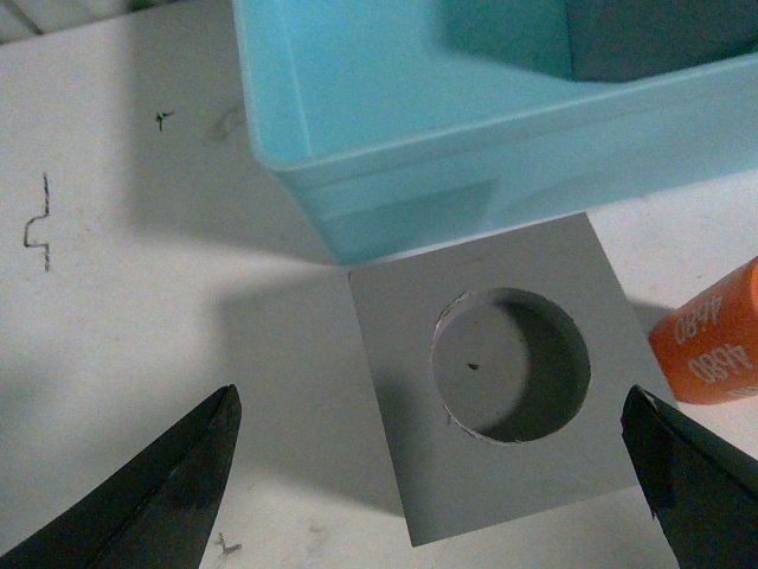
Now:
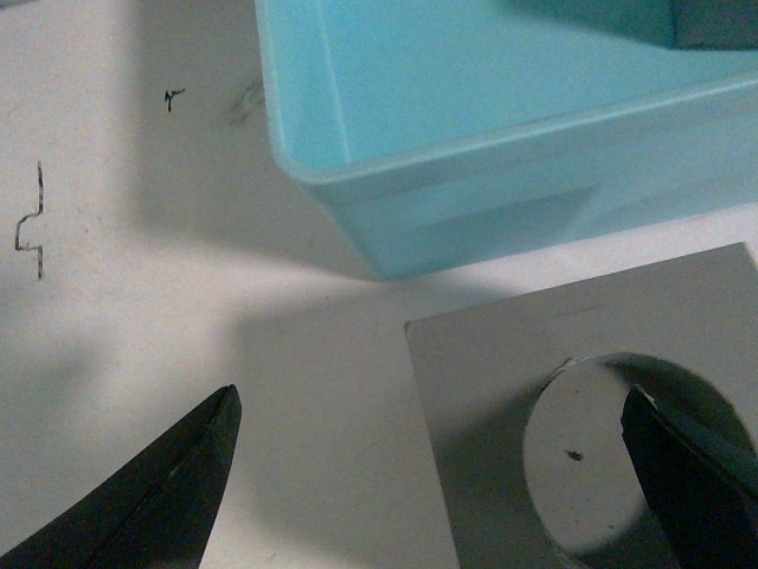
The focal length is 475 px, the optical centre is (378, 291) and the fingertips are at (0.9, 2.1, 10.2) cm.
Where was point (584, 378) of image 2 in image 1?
[480, 312]
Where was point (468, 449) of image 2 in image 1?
[393, 361]
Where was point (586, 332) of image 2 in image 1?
[475, 274]
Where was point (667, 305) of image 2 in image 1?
[531, 254]
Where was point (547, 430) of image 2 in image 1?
[452, 348]
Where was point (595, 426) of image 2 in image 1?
[487, 345]
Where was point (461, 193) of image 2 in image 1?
[393, 182]
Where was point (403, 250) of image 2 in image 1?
[355, 234]
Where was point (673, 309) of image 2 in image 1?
[535, 257]
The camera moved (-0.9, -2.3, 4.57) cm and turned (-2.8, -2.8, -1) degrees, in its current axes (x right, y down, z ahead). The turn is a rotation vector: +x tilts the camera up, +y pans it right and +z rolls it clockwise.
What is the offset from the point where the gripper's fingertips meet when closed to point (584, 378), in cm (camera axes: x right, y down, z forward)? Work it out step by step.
Same point in image 1: (480, 312)
Lens distortion: small
Without the rotation = (480, 312) rotated by (2.8, 2.8, 1) degrees = (504, 291)
Parallax in y = 291 - 378 = -87 px
Pixels from centre = 291 - 291 = 0 px
Depth = (focal length * move down - pixels from centre * move ahead) / parallax = (475 * (-2.3) - 0 * 4.57) / (-87) = (-1092.5 - 0) / (-87) = -1092.5 / (-87) = 12.6 cm
Right of the camera = (x - centre x) * depth / focal length = (584 - 378) * 12.6 / 475 = 5.5 cm
Down from the camera = (y - centre y) * depth / focal length = (378 - 291) * 12.6 / 475 = 2.3 cm
Offset = (right, down, depth) - fingertips = (5.5, 2.3, 12.6) - (0.9, 2.1, 10.2) = (4.6, 0.2, 2.4) cm
If I closed now, would that point be between the fingertips? no
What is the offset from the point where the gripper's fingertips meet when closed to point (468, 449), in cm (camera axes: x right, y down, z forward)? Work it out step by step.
Same point in image 1: (393, 361)
Lens distortion: small
Without the rotation = (393, 361) rotated by (2.8, 2.8, 1) degrees = (415, 338)
Parallax in y = 338 - 449 = -111 px
Pixels from centre = 338 - 291 = 47 px
Depth = (focal length * move down - pixels from centre * move ahead) / parallax = (475 * (-2.3) - 47 * 4.57) / (-111) = (-1092.5 - 214.79) / (-111) = -1307.29 / (-111) = 11.8 cm
Right of the camera = (x - centre x) * depth / focal length = (468 - 378) * 11.8 / 475 = 2.2 cm
Down from the camera = (y - centre y) * depth / focal length = (449 - 291) * 11.8 / 475 = 3.9 cm
Offset = (right, down, depth) - fingertips = (2.2, 3.9, 11.8) - (0.9, 2.1, 10.2) = (1.3, 1.8, 1.6) cm
If I closed now, would that point be between the fingertips? no
